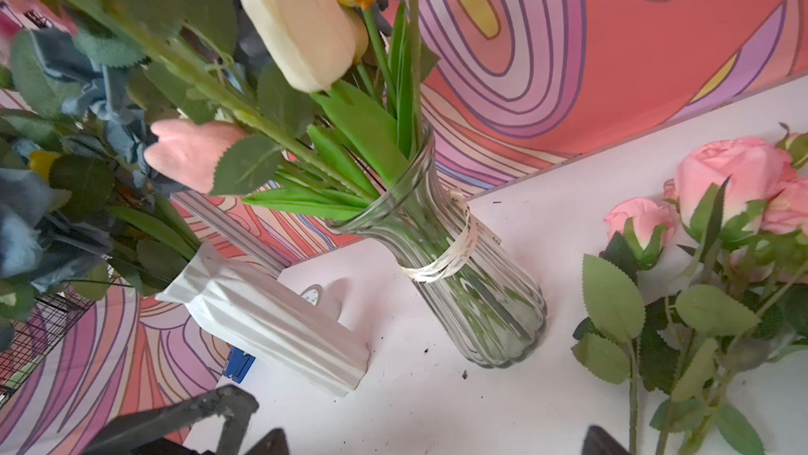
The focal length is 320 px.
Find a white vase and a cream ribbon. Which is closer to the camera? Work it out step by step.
White vase: at (238, 304), depth ≈ 34.1 cm
Cream ribbon: at (446, 266), depth ≈ 24.8 cm
Comparison: 24.8 < 34.1
Closer to the camera: cream ribbon
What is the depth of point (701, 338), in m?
0.200
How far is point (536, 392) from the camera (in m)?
0.297
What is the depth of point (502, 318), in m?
0.291
